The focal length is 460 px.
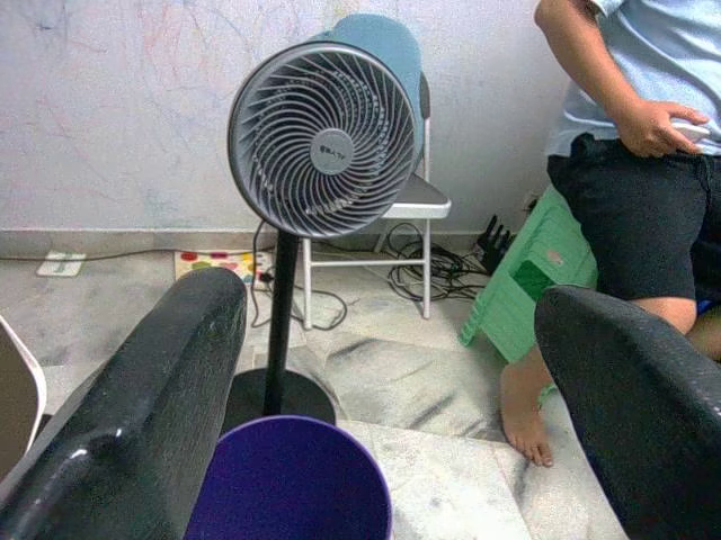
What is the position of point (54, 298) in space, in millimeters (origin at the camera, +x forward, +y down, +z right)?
(1126, 66, -765)

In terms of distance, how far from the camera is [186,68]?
115.7 cm

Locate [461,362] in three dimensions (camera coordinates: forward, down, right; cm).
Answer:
(125.0, 24.8, 26.2)

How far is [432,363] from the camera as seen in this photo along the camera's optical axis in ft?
4.007

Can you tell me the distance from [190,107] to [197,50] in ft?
0.469

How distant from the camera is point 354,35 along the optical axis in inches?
47.22

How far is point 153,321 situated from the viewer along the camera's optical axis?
7.3 centimetres

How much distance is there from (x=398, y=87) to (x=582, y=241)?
0.631 m

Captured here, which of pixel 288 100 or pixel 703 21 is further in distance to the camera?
pixel 703 21

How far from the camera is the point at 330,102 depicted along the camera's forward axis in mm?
577

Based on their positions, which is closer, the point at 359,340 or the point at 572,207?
the point at 572,207

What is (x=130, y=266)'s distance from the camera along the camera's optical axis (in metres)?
1.281

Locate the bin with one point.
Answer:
(287,486)

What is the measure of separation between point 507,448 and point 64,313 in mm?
1092

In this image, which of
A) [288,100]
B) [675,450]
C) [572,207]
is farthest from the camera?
[572,207]

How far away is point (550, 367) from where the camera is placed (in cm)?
9.9

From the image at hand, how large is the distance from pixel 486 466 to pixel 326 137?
0.789 metres

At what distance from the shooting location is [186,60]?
1149 mm
